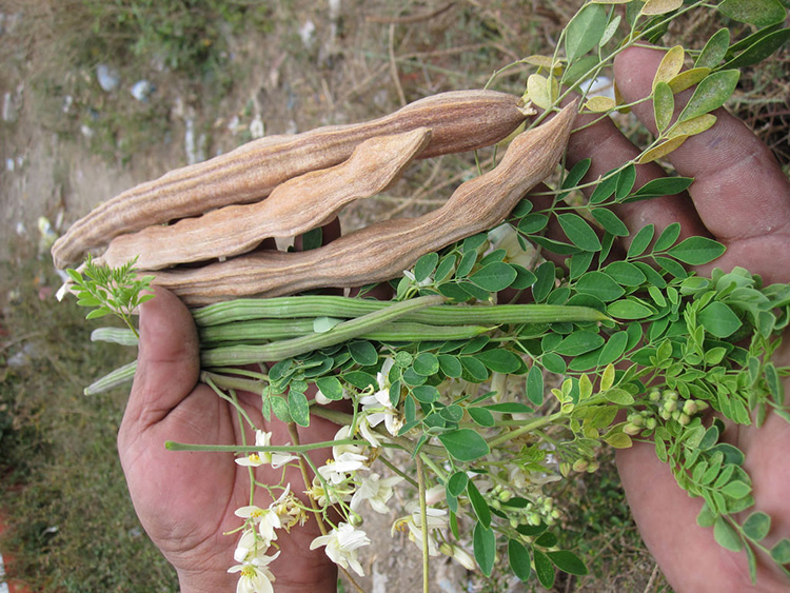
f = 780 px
Not the length, the width: how wide is the brown seed pod near (288, 162)?
Answer:
Somewhere near 2.0 cm.
How long do you think the white flower near (380, 406) is?
Answer:
3.9 cm.
I want to know how far the plant stem near (261, 449) is from the camera.
Answer:
Depth: 34.0 cm.
What length does the brown seed pod near (288, 162) have?
Answer:
24.3 cm, roughly.
